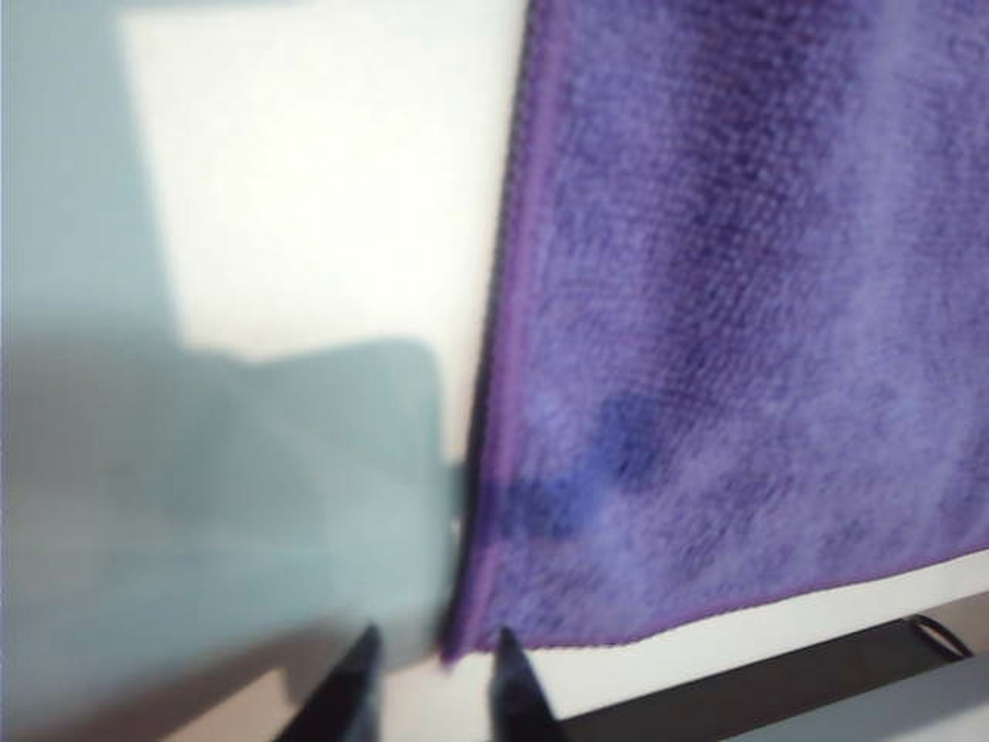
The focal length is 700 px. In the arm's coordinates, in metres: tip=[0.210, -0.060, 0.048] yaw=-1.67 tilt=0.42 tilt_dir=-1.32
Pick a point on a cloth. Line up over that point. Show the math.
Cloth: at (736, 401)
Going straight down, the gripper lands at: (401, 568)
Offset right in the picture: about 0.058 m
Offset up in the picture: about 0.023 m
Picture right, in the arm's axes = (cos(yaw), sin(yaw)) = (cos(-1.67), sin(-1.67)) = (-0.099, -0.995)
Picture up, in the arm's axes = (-sin(yaw), cos(yaw)) = (0.995, -0.099)
Move = offset right * picture right + offset up * picture up = 0.058 * (-0.099, -0.995) + 0.023 * (0.995, -0.099) = (0.017, -0.060) m
Goal = tip + move = (0.210, -0.060) + (0.017, -0.060) = (0.227, -0.120) m
Length of the move = sqrt(0.017^2 + (-0.060)^2) = 0.062 m
Lined up before moving (within 0.02 m)? 0.062 >= 0.02, so no
